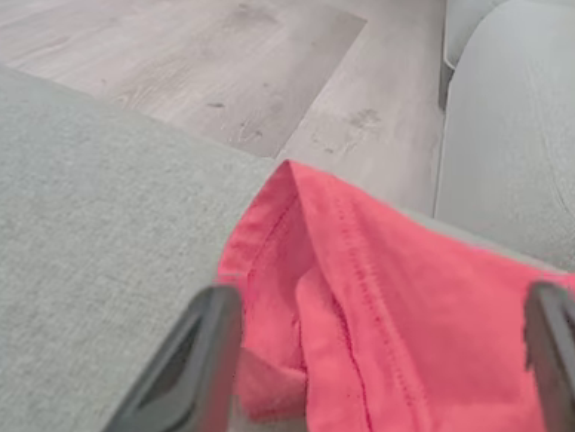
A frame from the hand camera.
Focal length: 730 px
Q: the depth at the surface at (65, 388)? A rough figure will do.
A: 208 millimeters
Q: Quick one: depth of the surface at (280, 386)? A rough figure will do.
A: 202 millimeters
Q: Depth of the surface at (215, 355) from the viewer? A rough figure will do.
A: 91 millimeters
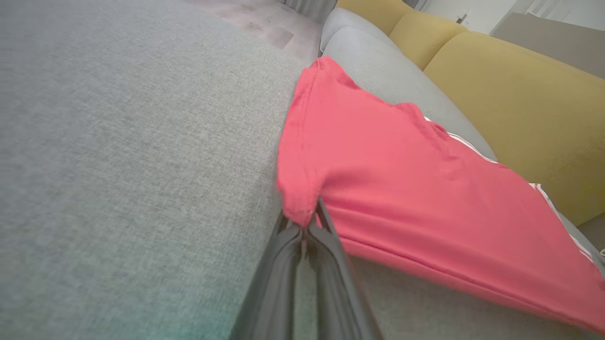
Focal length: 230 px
Q: the depth at the surface at (435, 130)? A rough figure will do.
A: 336 millimeters
Q: Quick one: depth of the surface at (179, 114)? A rough figure will do.
A: 153 millimeters
Q: Depth of the surface at (445, 307) from the viewer? A rough figure will do.
A: 149 millimeters
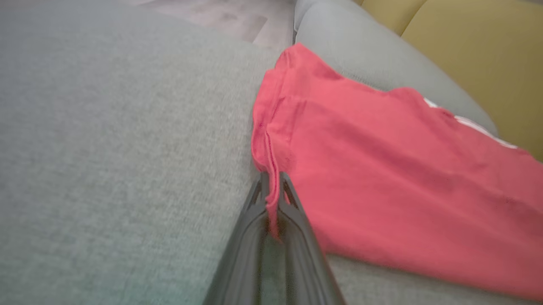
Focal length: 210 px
Q: the depth at the surface at (267, 89)? A rough figure will do.
A: 162 millimeters
Q: Quick one: depth of the surface at (262, 29)? A rough figure will do.
A: 1599 millimeters
Q: Depth of the surface at (264, 148) from the viewer? A rough figure will do.
A: 120 millimeters
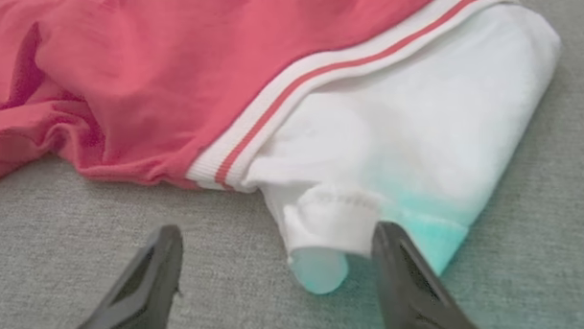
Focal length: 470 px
Q: the depth at the surface at (109, 74)? A rough figure will do.
A: 175 millimeters
Q: Quick one: depth of the surface at (379, 30)? A rough figure will do.
A: 189 millimeters
Q: Depth of the surface at (195, 133) from the viewer? A rough figure will do.
A: 159 millimeters
